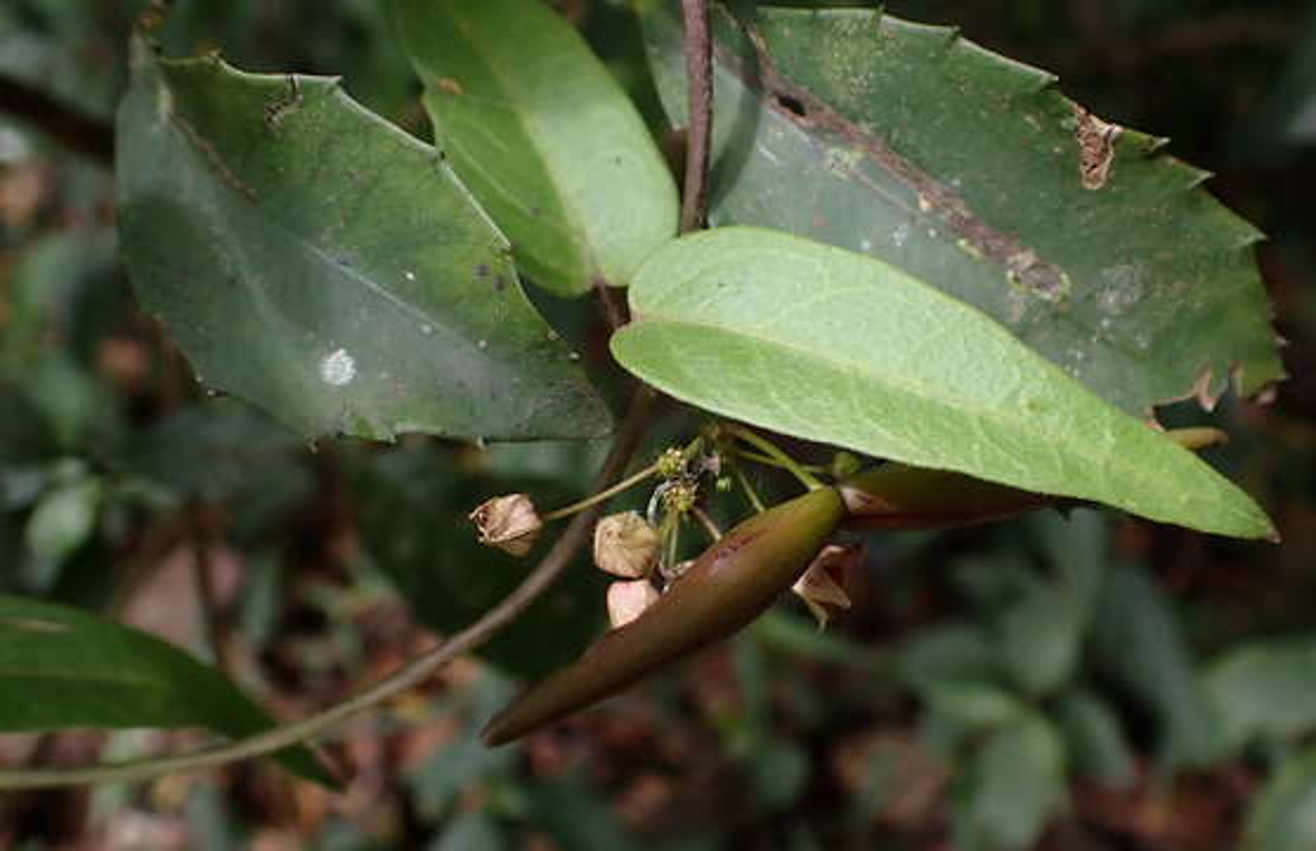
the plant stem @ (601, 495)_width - 0.1 cm
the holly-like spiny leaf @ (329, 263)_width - 3.5 cm
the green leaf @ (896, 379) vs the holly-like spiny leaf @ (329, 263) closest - The green leaf
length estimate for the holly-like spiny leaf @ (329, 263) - 6.6 cm
